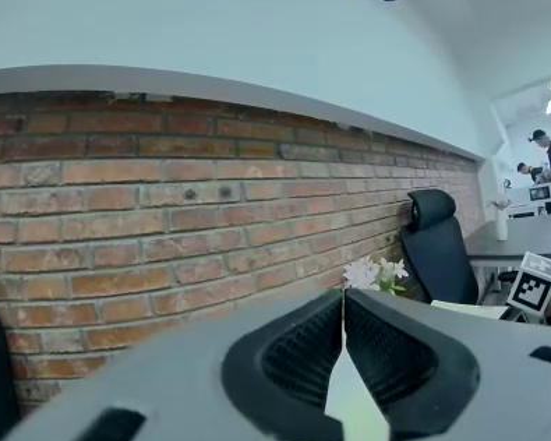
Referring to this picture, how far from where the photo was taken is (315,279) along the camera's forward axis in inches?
25.21

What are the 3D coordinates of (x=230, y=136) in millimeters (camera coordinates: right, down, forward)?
(-129, -224, 559)

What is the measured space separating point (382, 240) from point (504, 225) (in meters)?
0.970

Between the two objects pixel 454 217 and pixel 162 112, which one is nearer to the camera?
pixel 162 112

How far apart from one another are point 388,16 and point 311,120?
1.042 m

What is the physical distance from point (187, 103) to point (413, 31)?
66.23 inches

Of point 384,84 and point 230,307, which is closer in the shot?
point 230,307

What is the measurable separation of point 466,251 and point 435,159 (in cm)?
65.1

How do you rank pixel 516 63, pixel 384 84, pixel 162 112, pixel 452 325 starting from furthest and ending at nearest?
pixel 516 63
pixel 384 84
pixel 162 112
pixel 452 325

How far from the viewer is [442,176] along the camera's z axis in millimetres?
1116

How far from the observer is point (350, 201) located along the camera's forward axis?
0.724 meters

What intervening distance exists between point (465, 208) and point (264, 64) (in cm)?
182.6

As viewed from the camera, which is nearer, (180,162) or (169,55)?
(169,55)

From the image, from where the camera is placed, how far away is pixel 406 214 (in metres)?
0.874

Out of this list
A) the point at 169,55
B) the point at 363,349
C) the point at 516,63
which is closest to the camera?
the point at 363,349

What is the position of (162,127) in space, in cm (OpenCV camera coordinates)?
(-28.9, -21.5, 48.9)

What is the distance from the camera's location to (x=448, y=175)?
117.4 centimetres

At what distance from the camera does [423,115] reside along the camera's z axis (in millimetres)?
805

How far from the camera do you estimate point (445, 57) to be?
1.252 m

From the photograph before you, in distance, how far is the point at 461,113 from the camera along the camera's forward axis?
1.190 meters

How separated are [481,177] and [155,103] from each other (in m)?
2.810

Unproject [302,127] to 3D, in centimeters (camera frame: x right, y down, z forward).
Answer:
(7.7, -30.7, 65.4)

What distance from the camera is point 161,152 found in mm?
489
